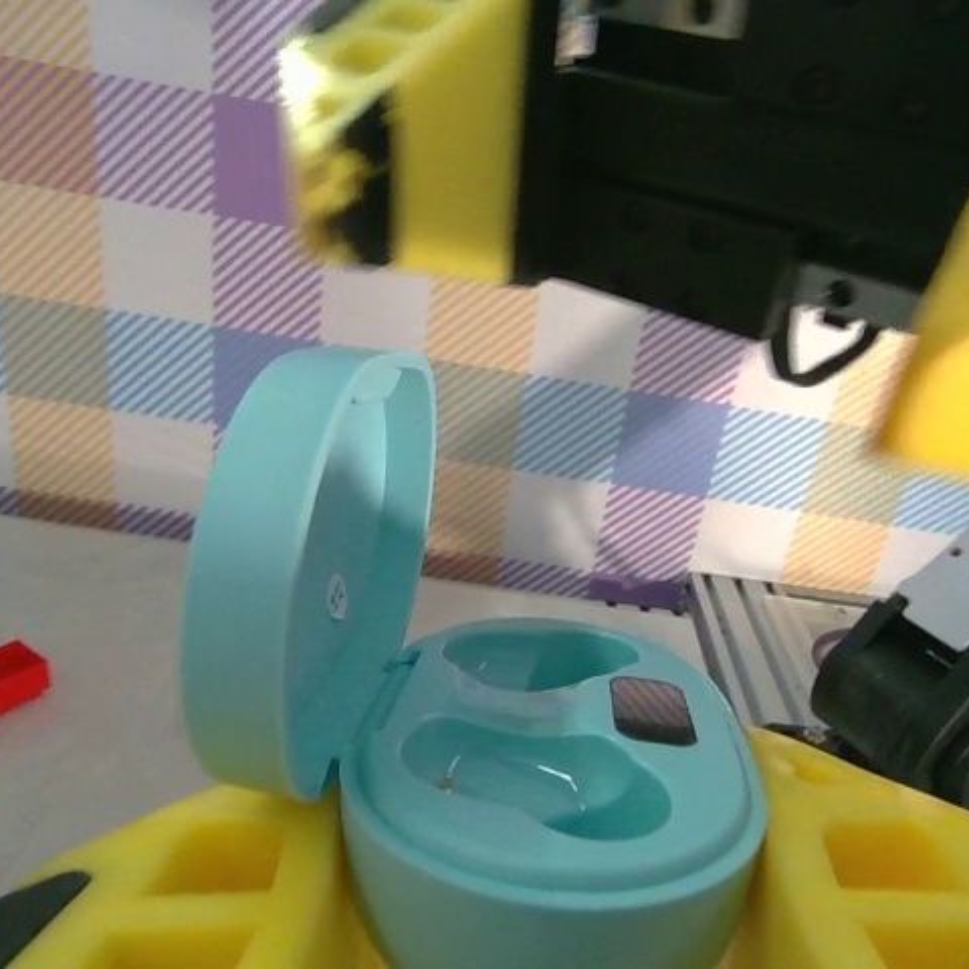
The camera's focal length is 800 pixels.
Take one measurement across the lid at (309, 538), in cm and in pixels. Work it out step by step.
Real size ≈ 3.6 cm
Edge pixels: (254, 788), (351, 350)
Size in pixels = √((351 − 254)² + (788 − 350)²) = 449 px
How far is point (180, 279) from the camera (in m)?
0.64
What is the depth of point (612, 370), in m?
0.67
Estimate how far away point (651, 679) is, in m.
0.09
